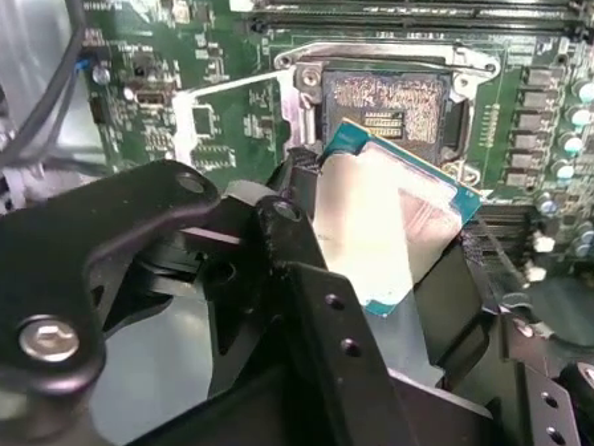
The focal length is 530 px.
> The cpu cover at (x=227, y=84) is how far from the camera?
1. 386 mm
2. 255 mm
2. 255 mm
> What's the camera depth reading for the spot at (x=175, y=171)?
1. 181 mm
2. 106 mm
2. 106 mm
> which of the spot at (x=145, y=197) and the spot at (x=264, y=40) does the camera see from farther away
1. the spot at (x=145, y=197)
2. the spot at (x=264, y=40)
2. the spot at (x=264, y=40)
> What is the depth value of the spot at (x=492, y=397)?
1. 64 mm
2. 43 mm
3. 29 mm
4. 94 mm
4. 94 mm
